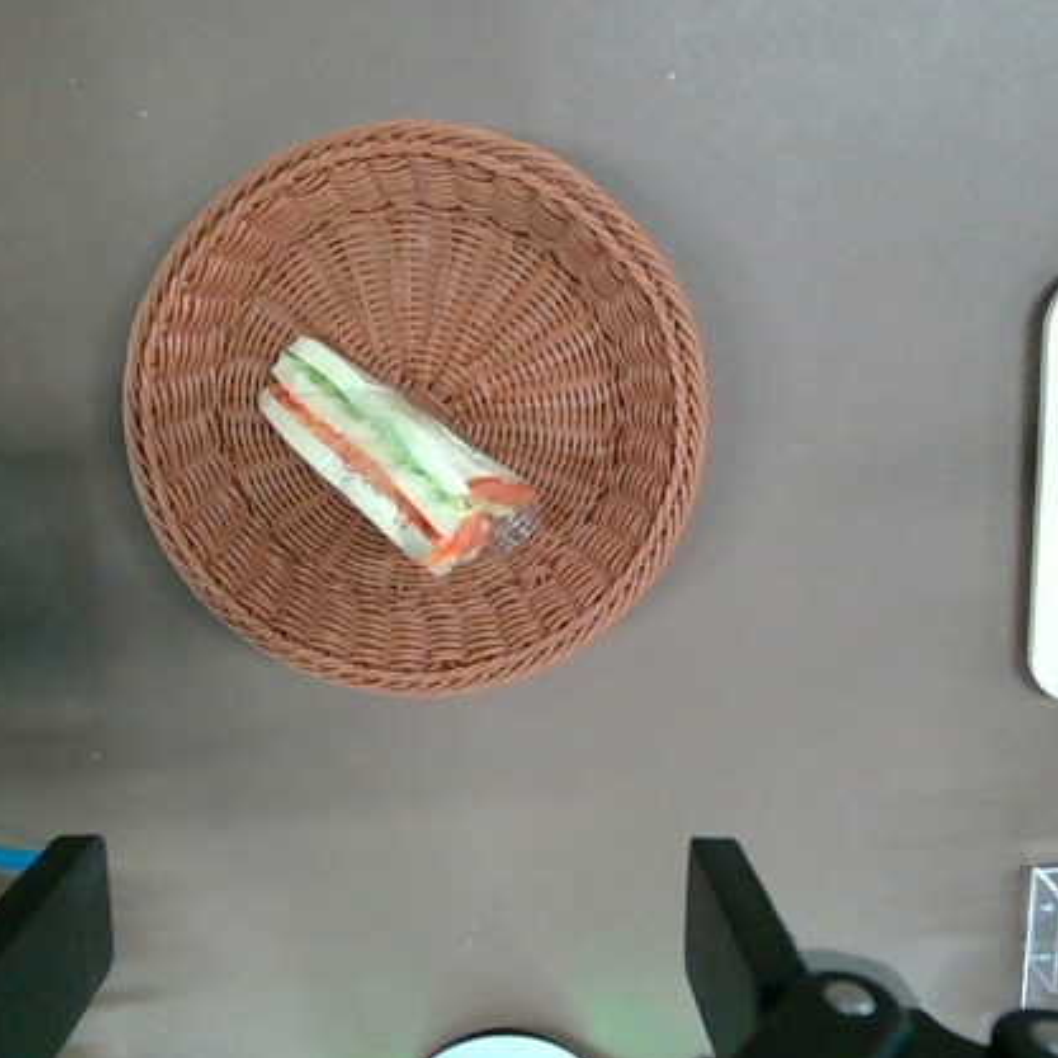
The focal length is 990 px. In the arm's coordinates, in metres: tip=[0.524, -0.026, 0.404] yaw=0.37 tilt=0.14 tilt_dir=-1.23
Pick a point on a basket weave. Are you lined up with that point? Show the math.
Basket weave: pixel (457, 260)
Spot straight below the gripper: (450, 452)
Gap right in the image ≈ 0.003 m
Gap up in the image ≈ 0.082 m
Image right, in the arm's axes = (cos(yaw), sin(yaw)) = (cos(0.37), sin(0.37)) = (0.932, 0.362)
Image up, in the arm's axes = (-sin(yaw), cos(yaw)) = (-0.362, 0.932)
Move = gap right * image right + gap up * image up = 0.003 * (0.932, 0.362) + 0.082 * (-0.362, 0.932) = (-0.027, 0.078) m
Target = tip + move = (0.524, -0.026) + (-0.027, 0.078) = (0.497, 0.052) m
Length of the move = sqrt((-0.027)^2 + 0.078^2) = 0.083 m
Lined up (within 0.02 m)? 0.083 >= 0.02, so no
